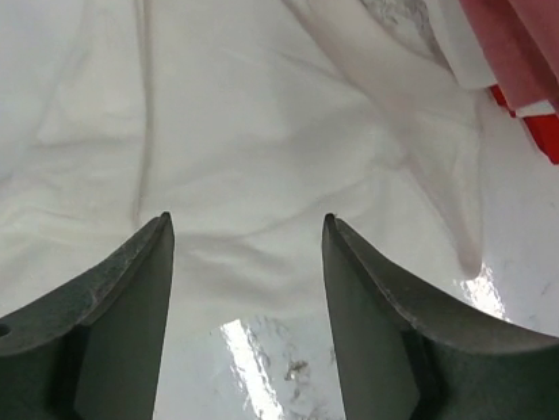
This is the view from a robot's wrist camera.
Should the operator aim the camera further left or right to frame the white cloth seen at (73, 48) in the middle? Left
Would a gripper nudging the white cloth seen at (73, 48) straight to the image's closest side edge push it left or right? Left
